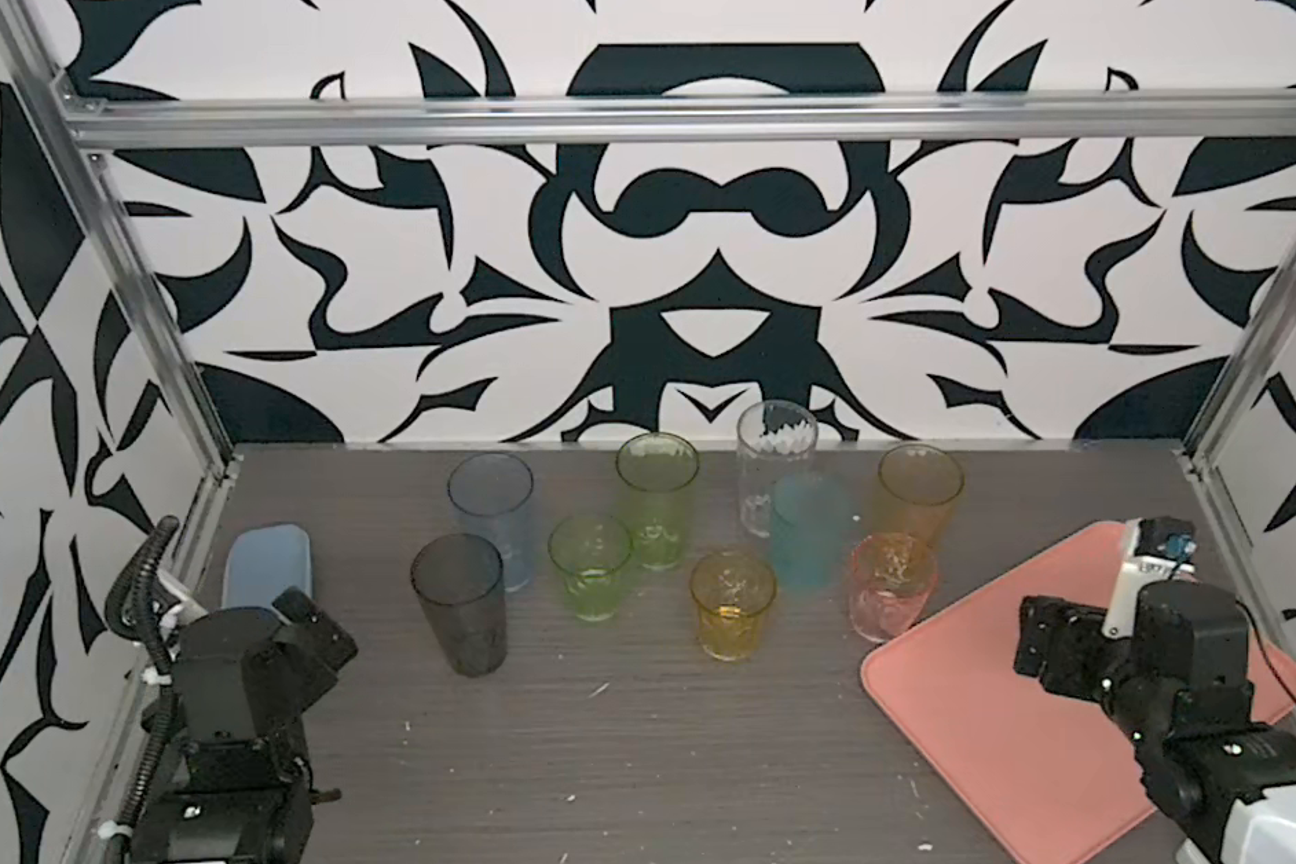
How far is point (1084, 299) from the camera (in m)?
1.143
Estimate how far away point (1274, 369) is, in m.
1.164
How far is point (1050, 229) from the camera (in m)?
1.076
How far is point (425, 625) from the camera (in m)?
0.973
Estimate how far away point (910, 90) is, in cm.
96.1
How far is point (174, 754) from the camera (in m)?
0.601
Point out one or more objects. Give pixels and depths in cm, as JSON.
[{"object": "dark grey tumbler", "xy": [458, 577], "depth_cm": 95.4}, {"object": "tall green glass", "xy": [656, 471], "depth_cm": 103.9}, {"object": "clear tall glass", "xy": [779, 443], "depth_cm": 113.7}, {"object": "teal dimpled tumbler", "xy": [813, 524], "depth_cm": 106.9}, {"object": "tall amber glass", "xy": [919, 486], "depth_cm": 102.3}, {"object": "short green glass", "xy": [578, 545], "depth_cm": 105.2}]
